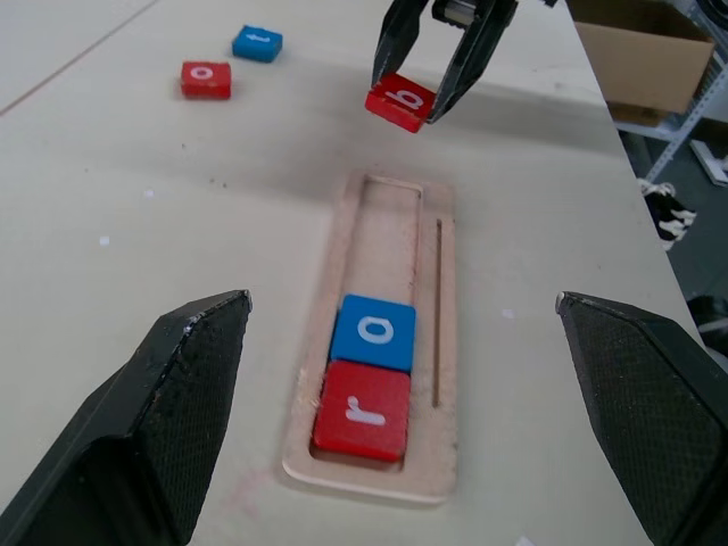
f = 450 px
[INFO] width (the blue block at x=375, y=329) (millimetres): 31
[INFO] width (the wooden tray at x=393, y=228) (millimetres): 59
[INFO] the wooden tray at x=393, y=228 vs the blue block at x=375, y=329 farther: wooden tray
